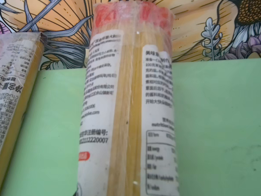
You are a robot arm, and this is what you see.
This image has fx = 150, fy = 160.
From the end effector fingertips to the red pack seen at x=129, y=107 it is 5.4 cm.
